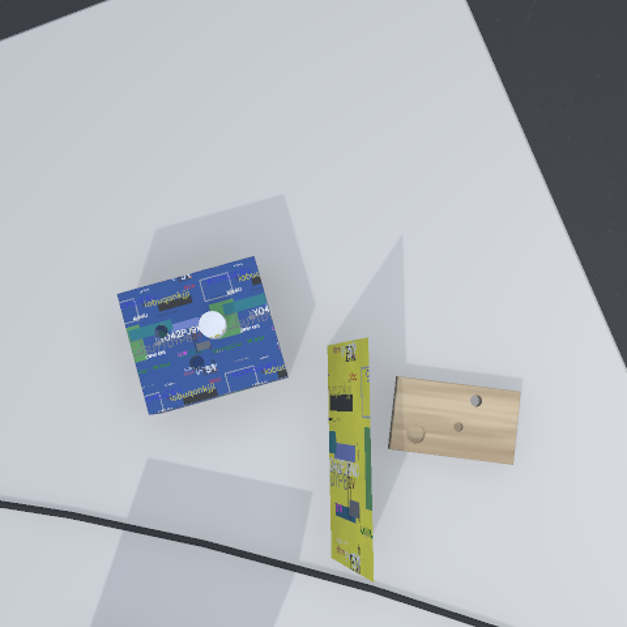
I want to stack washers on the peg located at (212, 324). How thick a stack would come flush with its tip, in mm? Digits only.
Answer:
11
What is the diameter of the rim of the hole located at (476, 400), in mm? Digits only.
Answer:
7
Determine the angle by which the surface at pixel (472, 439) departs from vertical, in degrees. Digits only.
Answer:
90
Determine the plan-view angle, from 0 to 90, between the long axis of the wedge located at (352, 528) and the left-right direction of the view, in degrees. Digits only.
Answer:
89
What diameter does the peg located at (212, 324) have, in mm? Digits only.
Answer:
15
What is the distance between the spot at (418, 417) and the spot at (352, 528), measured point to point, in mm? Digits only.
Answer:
80
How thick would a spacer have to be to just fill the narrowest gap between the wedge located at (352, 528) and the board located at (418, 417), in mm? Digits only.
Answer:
16
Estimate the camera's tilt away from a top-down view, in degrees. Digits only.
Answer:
6
